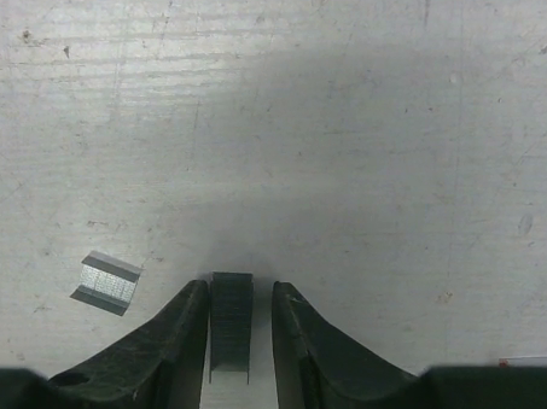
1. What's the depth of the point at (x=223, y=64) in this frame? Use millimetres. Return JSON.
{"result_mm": 134}
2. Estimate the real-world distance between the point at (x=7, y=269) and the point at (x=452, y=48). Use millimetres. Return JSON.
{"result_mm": 147}
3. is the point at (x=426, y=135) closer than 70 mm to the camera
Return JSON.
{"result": false}
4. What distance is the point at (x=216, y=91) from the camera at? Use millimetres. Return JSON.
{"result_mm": 135}
